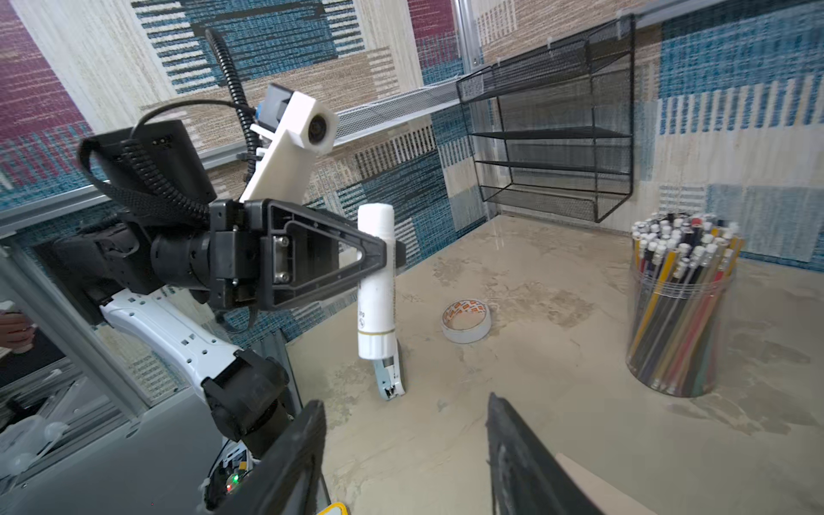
To approach the tape roll from its side facing away from the gripper, should you come in from the left or right, in the camera's view?
right
Which word, left or right, makes 'the tape roll is not to the ___ of the gripper' true from the camera's view?
left
